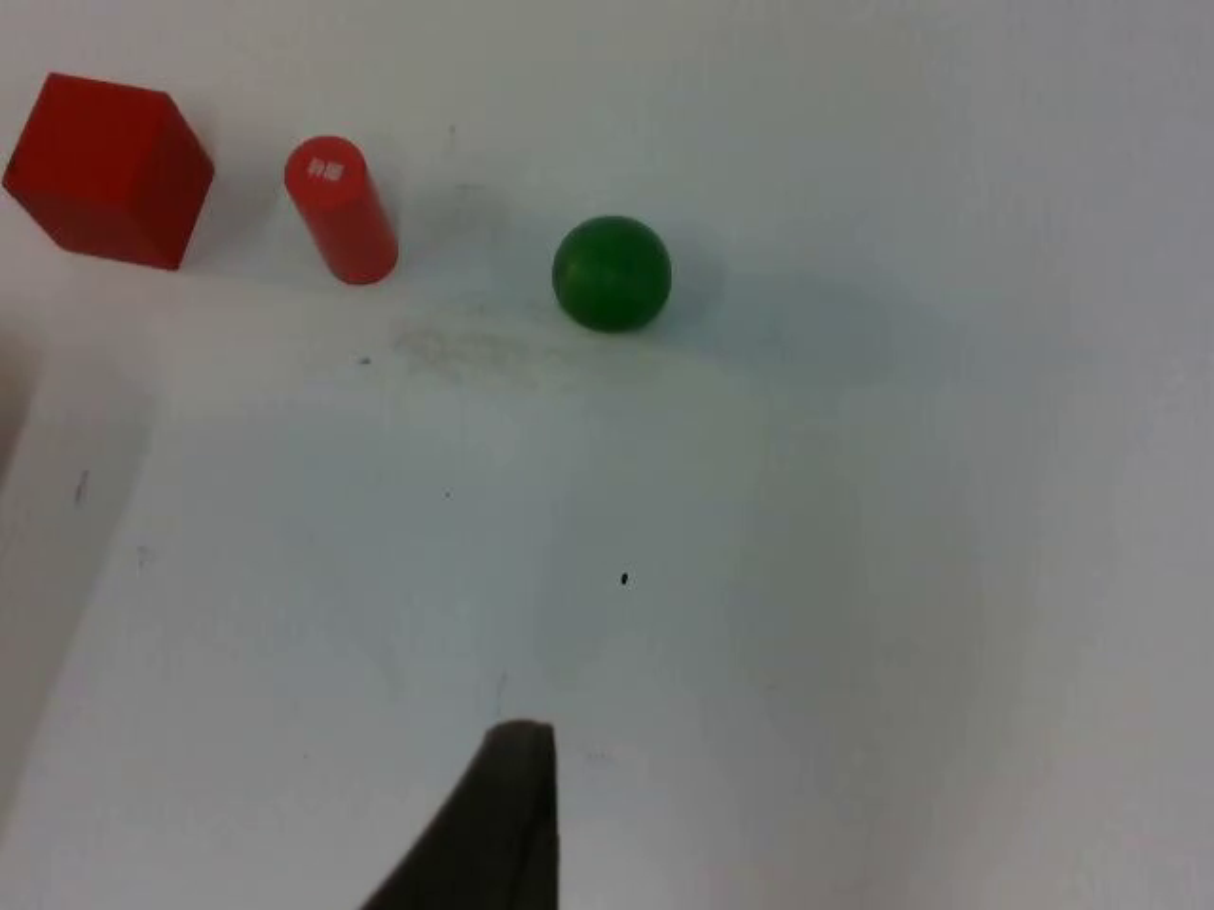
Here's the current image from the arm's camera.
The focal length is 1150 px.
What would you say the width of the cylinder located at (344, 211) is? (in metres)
Roughly 0.027 metres
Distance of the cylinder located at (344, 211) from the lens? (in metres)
Roughly 0.405 metres
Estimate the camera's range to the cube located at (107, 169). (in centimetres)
Roughly 41.6 centimetres
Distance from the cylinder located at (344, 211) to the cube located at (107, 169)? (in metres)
Roughly 0.089 metres
